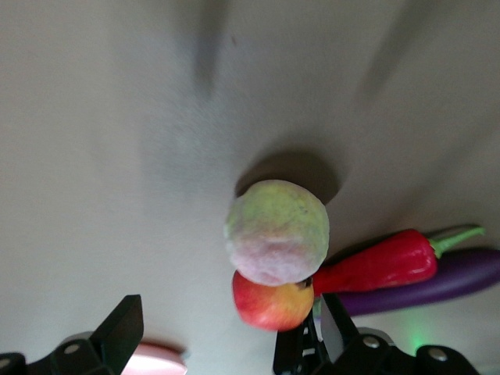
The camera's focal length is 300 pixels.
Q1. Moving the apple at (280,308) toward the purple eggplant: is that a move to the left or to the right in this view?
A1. right

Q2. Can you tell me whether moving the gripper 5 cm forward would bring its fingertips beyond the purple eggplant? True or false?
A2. false

